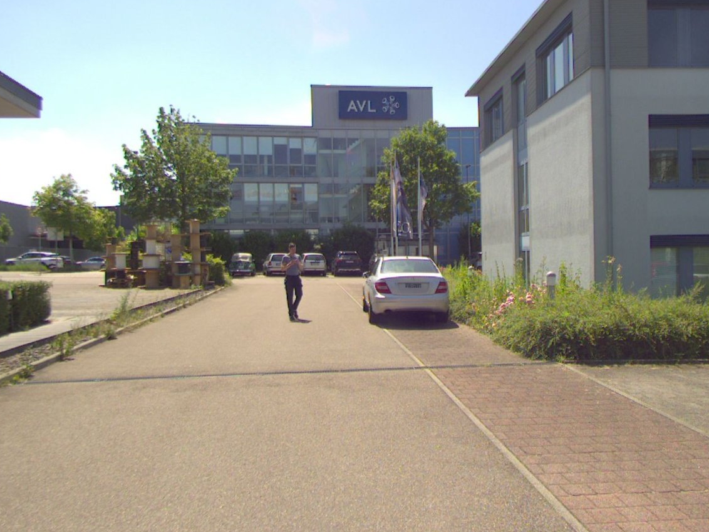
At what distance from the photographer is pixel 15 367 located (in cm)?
837

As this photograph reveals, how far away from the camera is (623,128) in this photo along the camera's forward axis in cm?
1666

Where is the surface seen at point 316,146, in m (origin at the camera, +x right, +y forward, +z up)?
(-3.06, 50.60, 9.37)

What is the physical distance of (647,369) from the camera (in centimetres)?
792

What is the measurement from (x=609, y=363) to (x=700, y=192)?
10862 mm

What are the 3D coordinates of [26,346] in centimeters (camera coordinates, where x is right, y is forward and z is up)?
(-498, 962, -118)

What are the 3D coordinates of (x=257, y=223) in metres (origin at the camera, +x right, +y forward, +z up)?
(-7.65, 49.56, 3.27)

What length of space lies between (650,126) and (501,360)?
1125cm

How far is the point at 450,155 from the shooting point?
1704 inches

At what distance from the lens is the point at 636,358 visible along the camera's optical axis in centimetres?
850

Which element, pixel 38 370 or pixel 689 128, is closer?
pixel 38 370

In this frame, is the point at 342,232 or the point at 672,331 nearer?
the point at 672,331

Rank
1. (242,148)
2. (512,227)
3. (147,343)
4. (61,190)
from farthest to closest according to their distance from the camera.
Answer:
1. (242,148)
2. (61,190)
3. (512,227)
4. (147,343)

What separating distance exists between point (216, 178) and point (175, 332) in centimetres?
2887

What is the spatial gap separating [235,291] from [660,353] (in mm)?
19141

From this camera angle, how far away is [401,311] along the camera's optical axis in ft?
44.4

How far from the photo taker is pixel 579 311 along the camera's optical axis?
29.4 ft

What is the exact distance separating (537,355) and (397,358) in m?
2.00

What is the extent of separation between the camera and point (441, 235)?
5003 centimetres

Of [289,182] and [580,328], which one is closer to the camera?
[580,328]

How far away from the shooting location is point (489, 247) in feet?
94.2

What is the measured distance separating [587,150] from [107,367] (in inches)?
542

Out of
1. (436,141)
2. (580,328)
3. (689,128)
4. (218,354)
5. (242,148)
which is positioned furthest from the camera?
(242,148)
